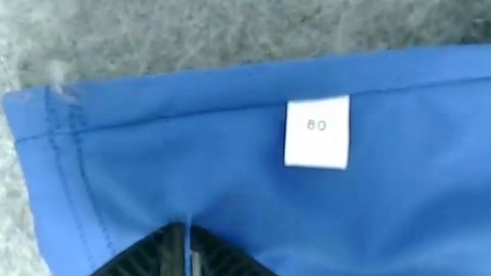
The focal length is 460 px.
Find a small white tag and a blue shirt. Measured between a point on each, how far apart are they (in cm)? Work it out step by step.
Small white tag: at (316, 131), depth ~ 10.9 cm
Blue shirt: at (395, 222), depth ~ 11.8 cm
Offset in the image plane ~ 3.2 cm
Depth offset = 11.8 - 10.9 = 0.9 cm
Total distance = sqrt(offset in the image plane**2 + depth offset**2) = sqrt(3.2**2 + 0.9**2) = 3.3 cm
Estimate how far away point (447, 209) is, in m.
0.116
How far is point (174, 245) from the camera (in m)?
0.114
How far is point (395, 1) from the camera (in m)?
0.110
